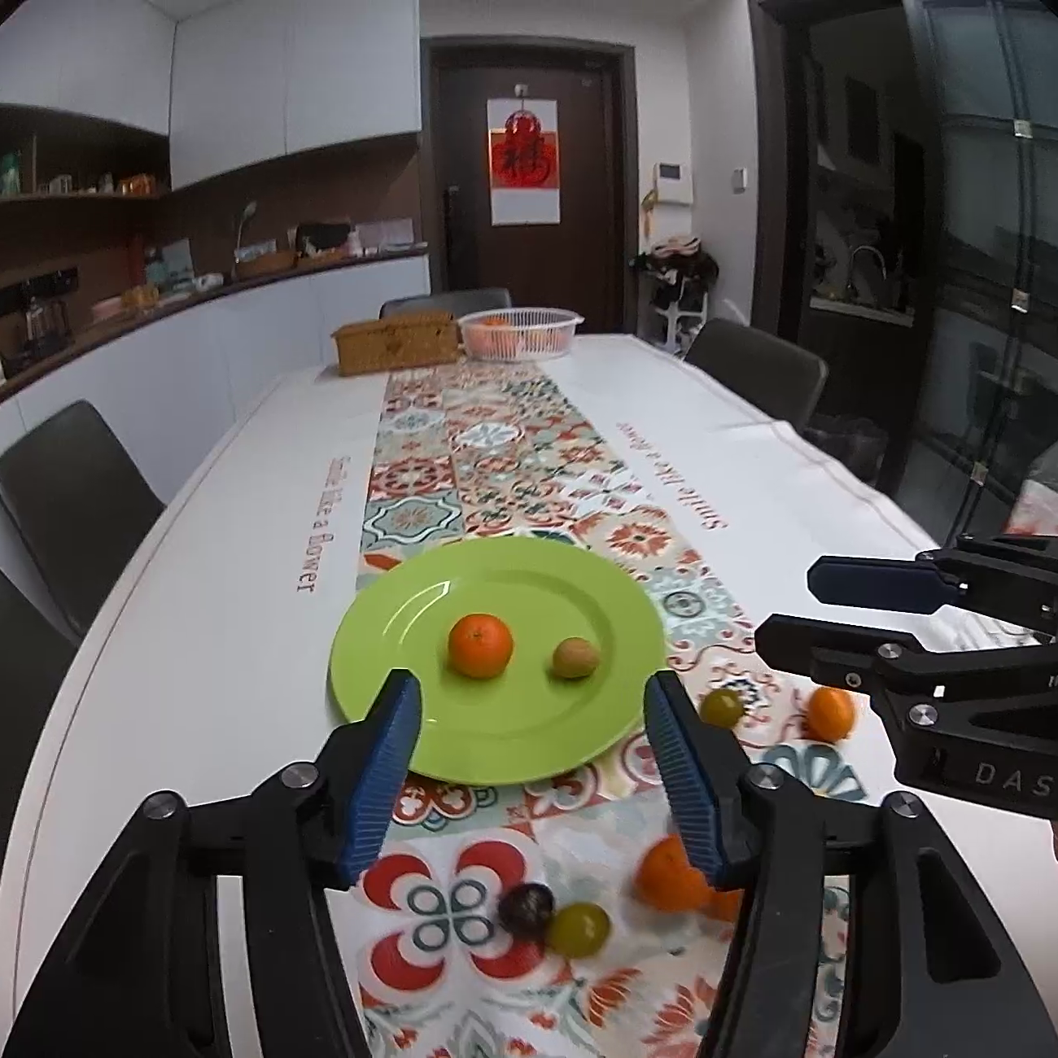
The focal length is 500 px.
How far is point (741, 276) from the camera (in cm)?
172.3
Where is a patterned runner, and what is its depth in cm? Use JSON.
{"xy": [481, 449], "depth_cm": 61.1}
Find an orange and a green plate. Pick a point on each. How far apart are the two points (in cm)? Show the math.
Orange: pixel (481, 644), depth ≈ 30.5 cm
Green plate: pixel (522, 725), depth ≈ 28.2 cm
Gap across the image ≈ 5.1 cm
Depth gap = 30.5 - 28.2 = 2.3 cm
Distance = √(gap across the image² + depth gap²) = √(5.1² + 2.3²) = 5.6 cm
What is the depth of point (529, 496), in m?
0.511
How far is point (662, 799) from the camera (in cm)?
24.3
